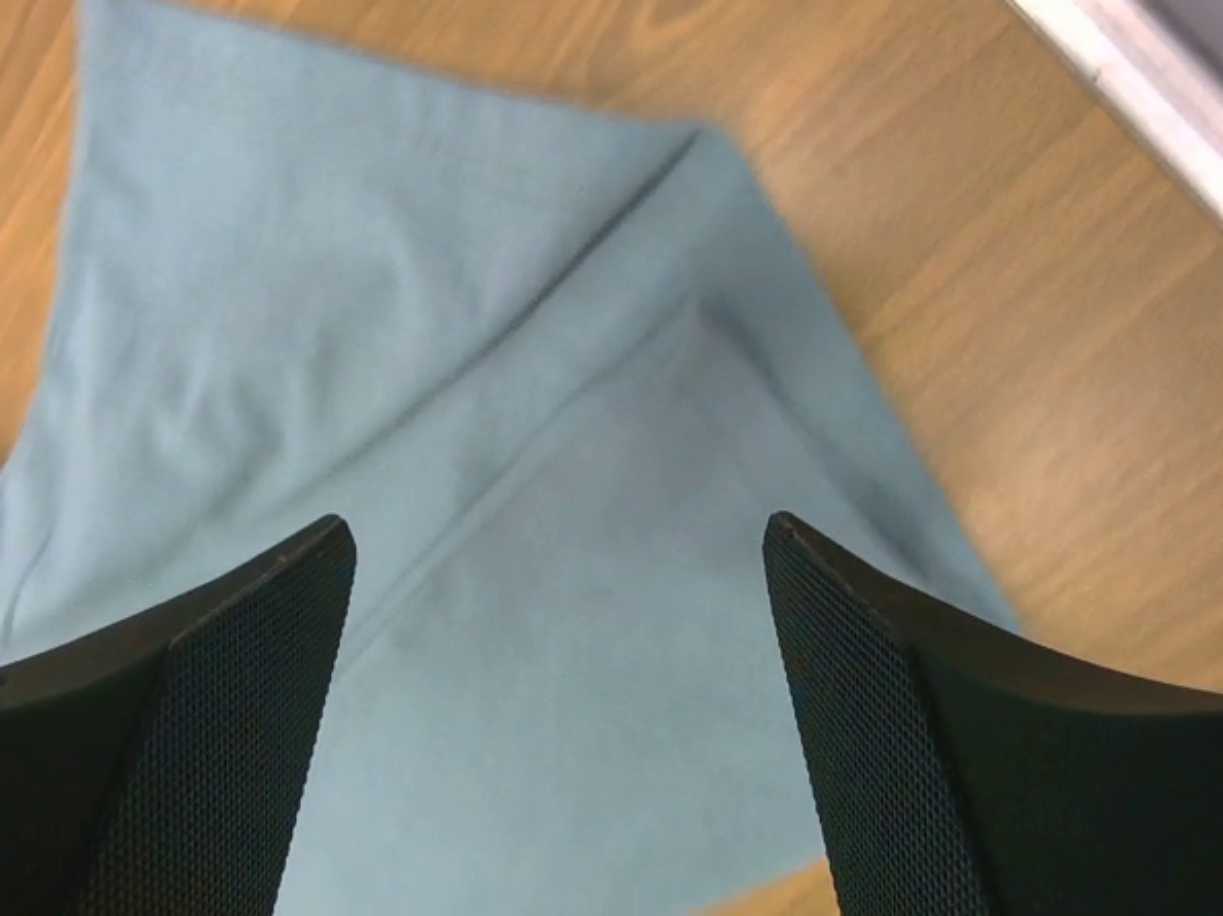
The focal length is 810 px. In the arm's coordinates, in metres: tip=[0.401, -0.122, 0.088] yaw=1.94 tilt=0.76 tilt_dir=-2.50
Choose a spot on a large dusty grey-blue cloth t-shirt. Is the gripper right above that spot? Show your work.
Large dusty grey-blue cloth t-shirt: at (528, 338)
Where the gripper would land: (630, 460)
Error right in the image ≈ -0.028 m
Error up in the image ≈ 0.032 m
Image right, in the arm's axes = (cos(yaw), sin(yaw)) = (cos(1.94), sin(1.94)) = (-0.361, 0.933)
Image up, in the arm's axes = (-sin(yaw), cos(yaw)) = (-0.933, -0.361)
Move = error right × image right + error up × image up = -0.028 × (-0.361, 0.933) + 0.032 × (-0.933, -0.361) = (-0.020, -0.038) m
Goal = tip + move = (0.401, -0.122) + (-0.020, -0.038) = (0.381, -0.160) m
Distance to move = √((-0.020)² + (-0.038)²) = 0.043 m
Lined up (within 0.02 m)? 0.043 ≥ 0.02, so no
